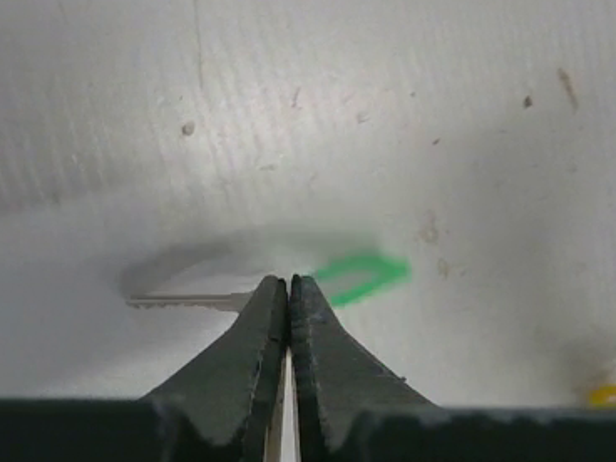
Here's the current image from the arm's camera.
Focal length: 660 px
Tell me the distance from the camera to the point at pixel (359, 275).
The point at pixel (359, 275) sits about 20.0 cm away.

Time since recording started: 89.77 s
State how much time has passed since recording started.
89.77 s

depth from camera for the point at (506, 220)
21.5 cm.

What's the camera depth reading for the point at pixel (613, 390)?
I'd estimate 24.1 cm.

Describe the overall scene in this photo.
A dark gripper reaches in from the bottom of the view over a pale, scuffed surface dotted with small dark marks. A thin metallic piece and a bright green loop-like part lie near its closed tips, and a blurry yellow item sits at the right edge.

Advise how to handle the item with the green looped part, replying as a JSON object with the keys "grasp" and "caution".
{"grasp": "Close the fingers gently around the middle, between the green loop and the thin metallic end", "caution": "Keep clear of the thin metallic end, which may be sharp, and avoid scraping the surface"}

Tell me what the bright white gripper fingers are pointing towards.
The gripper fingers are dark grey or black, not white, and they point towards the item with a thin metallic end and a green loop.

